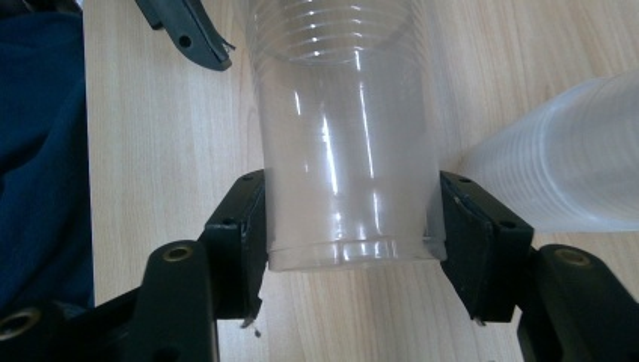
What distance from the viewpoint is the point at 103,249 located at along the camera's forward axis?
0.23 metres

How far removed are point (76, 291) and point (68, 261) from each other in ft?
0.10

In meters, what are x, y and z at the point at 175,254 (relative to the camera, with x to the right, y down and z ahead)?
(-0.029, 0.015, 0.067)

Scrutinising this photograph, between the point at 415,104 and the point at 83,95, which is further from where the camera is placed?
the point at 83,95

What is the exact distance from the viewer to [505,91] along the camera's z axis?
0.25 m

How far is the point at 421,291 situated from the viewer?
0.740ft

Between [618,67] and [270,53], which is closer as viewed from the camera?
[270,53]

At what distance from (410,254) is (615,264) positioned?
0.24 metres

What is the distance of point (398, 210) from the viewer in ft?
0.26

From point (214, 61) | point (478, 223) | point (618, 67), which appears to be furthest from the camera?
point (618, 67)

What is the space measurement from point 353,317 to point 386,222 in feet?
0.55

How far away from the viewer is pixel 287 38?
3.22 inches

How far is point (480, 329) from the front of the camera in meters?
0.22

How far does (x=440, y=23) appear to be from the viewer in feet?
0.85

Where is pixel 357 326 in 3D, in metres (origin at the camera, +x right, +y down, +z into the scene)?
(0.026, 0.099, 0.222)

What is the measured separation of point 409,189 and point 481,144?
0.17 meters

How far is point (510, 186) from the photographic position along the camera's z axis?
17.5 cm

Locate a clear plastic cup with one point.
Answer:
(347, 142)
